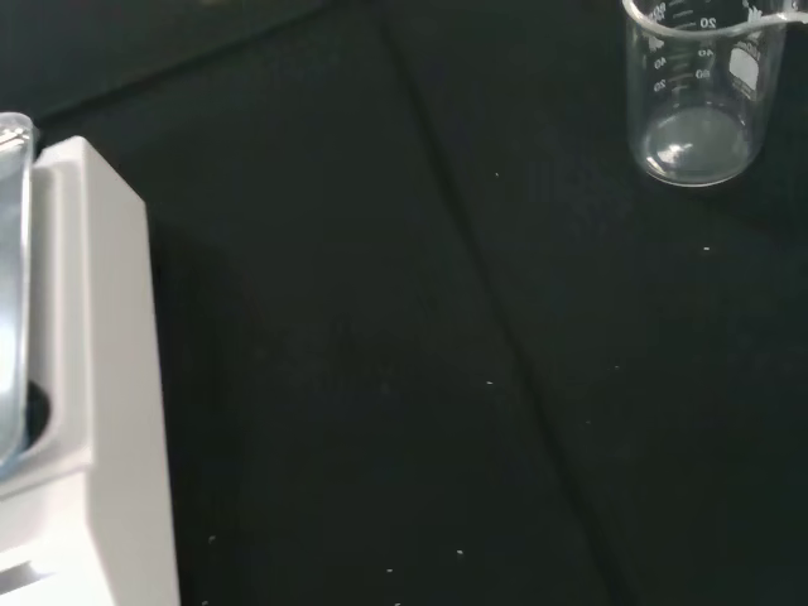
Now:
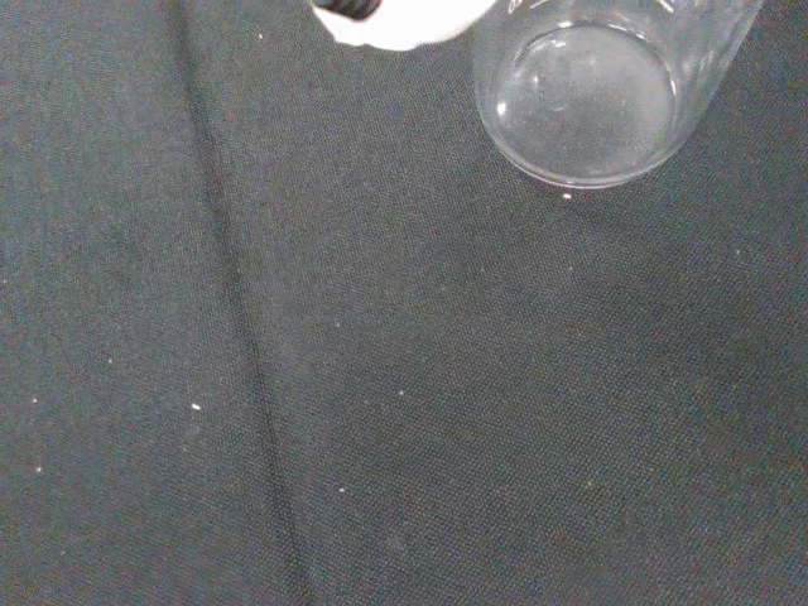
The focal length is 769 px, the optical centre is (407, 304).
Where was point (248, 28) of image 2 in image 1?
[486, 169]
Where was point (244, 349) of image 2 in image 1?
[512, 349]
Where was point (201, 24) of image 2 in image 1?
[456, 169]
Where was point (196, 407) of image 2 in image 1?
[488, 384]
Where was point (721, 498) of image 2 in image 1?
out of view
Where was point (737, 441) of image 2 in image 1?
out of view
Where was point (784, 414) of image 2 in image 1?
out of view
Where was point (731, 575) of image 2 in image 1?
out of view
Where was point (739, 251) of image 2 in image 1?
out of view
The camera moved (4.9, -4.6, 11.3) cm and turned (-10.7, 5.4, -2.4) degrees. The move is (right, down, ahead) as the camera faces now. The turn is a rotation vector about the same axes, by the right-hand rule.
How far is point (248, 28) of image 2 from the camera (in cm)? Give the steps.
Same point in image 1: (486, 169)
Lens distortion: small
Corrected for the turn = (486, 169) rotated by (10.7, -5.4, 2.4) degrees = (424, 17)
Parallax in x = 424 - 248 = 176 px
Pixels from centre = 424 - 407 = 17 px
Depth = (focal length * move right - pixels from centre * move ahead) / parallax = (769 * 4.9 - 17 * 11.3) / 176 = (3768.1 - 192.1) / 176 = 3576 / 176 = 20.3 cm
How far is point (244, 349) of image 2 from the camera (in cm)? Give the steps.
Same point in image 1: (512, 349)
Lens distortion: small
Corrected for the turn = (512, 349) rotated by (10.7, -5.4, 2.4) degrees = (440, 208)
Parallax in x = 440 - 244 = 196 px
Pixels from centre = 440 - 407 = 33 px
Depth = (focal length * move right - pixels from centre * move ahead) / parallax = (769 * 4.9 - 33 * 11.3) / 196 = (3768.1 - 372.9) / 196 = 3395.2 / 196 = 17.3 cm
